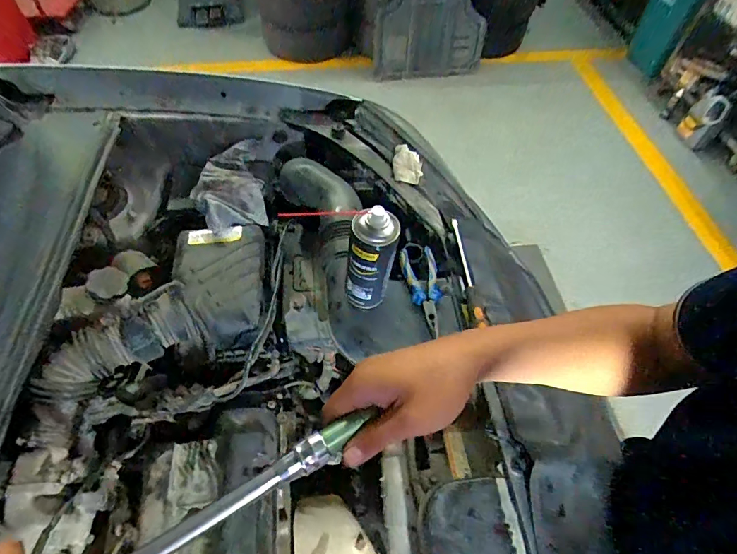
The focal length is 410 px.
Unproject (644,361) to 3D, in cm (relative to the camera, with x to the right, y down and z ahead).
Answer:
(27.6, 8.5, 41.3)

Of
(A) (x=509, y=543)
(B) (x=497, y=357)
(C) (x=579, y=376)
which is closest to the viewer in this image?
(B) (x=497, y=357)

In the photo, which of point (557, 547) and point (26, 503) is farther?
point (26, 503)

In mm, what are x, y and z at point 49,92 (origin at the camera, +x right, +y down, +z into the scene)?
(-613, -354, 792)

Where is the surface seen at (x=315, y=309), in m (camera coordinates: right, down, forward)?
(-0.097, 0.059, 0.757)

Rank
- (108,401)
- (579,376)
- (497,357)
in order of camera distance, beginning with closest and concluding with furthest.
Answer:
(497,357), (579,376), (108,401)

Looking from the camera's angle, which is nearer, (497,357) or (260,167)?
(497,357)

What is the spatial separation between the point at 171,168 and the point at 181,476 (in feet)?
1.851

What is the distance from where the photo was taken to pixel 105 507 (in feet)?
1.904

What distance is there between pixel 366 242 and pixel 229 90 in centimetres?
52.5

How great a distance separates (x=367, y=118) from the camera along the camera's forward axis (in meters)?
0.819

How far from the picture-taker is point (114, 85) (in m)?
0.821

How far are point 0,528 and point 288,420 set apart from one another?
1.236ft

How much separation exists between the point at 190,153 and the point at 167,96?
0.133 m

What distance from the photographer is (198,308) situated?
2.246 ft

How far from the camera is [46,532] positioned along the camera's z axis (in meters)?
0.507

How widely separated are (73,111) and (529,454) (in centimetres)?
100.2

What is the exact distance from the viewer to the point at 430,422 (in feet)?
1.078

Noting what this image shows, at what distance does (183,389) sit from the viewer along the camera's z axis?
2.293ft

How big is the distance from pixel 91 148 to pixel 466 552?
2.903 ft

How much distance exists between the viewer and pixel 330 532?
654mm

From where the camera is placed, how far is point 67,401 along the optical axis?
60.8 centimetres

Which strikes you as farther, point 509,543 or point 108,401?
point 108,401
